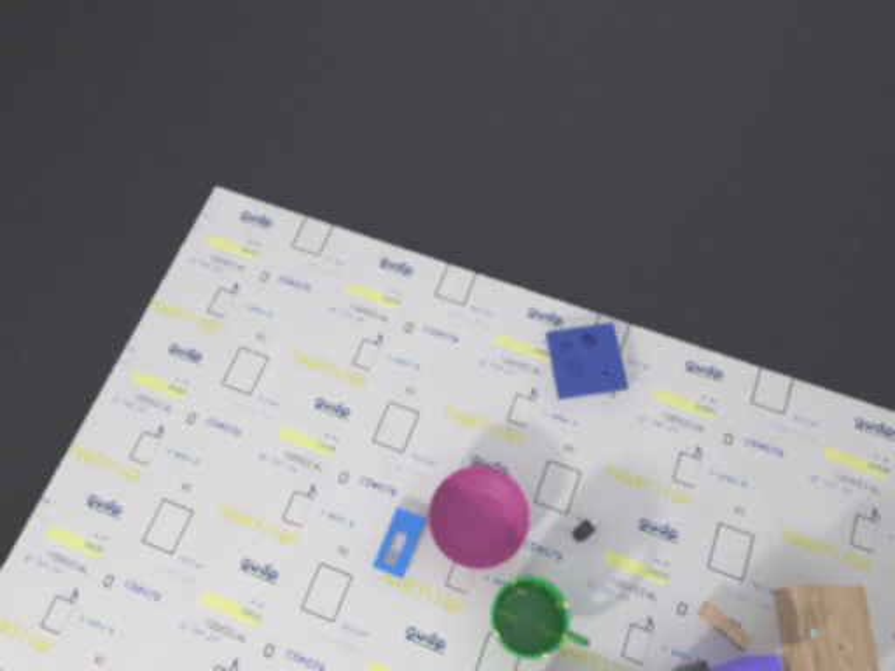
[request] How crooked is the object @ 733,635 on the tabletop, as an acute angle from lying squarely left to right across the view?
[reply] 41 degrees
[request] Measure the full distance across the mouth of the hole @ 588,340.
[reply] 2 centimetres
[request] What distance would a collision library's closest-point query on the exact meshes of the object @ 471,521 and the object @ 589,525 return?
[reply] 6 centimetres
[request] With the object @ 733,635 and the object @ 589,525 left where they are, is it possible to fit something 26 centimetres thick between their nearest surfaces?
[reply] no
